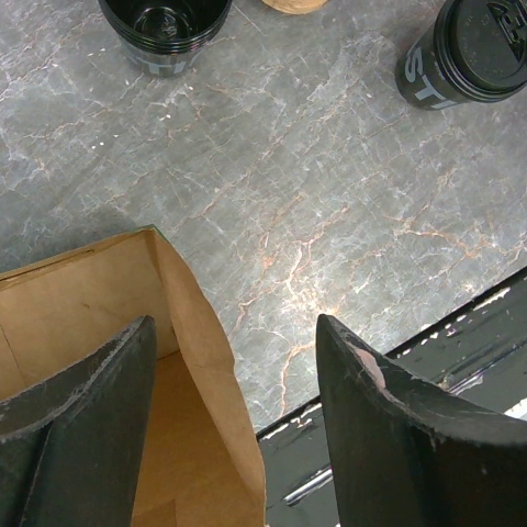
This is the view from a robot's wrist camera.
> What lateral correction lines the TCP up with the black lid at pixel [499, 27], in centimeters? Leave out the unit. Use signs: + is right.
+19.5
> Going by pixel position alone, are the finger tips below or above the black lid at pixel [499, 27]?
below
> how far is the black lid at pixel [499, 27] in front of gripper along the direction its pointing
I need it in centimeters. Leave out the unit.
27.4
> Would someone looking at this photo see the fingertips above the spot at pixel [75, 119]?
no
